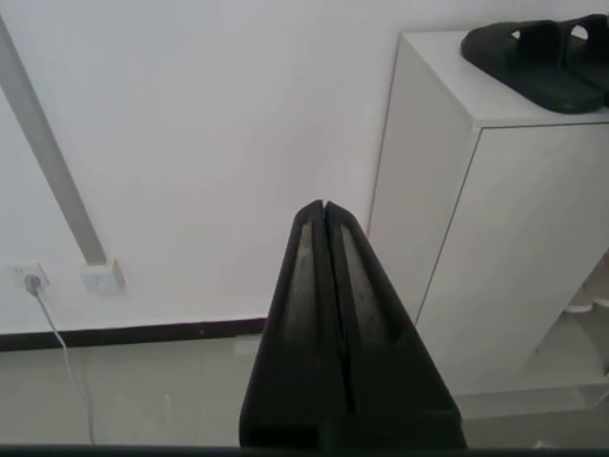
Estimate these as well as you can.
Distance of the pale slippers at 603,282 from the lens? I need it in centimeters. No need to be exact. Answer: It's about 72 centimeters away.
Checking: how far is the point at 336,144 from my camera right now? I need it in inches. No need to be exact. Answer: Roughly 26 inches from the viewpoint.
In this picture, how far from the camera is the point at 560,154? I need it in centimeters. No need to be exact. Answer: Looks like 40 centimeters.
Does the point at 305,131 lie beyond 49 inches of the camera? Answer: no
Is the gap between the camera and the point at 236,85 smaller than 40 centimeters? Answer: no
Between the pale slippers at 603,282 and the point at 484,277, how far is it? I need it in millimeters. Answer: Close to 363 millimeters.
